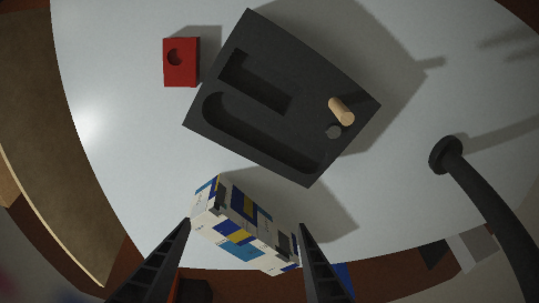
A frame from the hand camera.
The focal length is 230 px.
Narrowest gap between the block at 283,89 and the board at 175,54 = 0.8 cm
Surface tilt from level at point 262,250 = 1°
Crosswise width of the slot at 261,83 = 4.0 cm
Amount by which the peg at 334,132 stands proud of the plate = 0.8 cm
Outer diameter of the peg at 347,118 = 1.6 cm
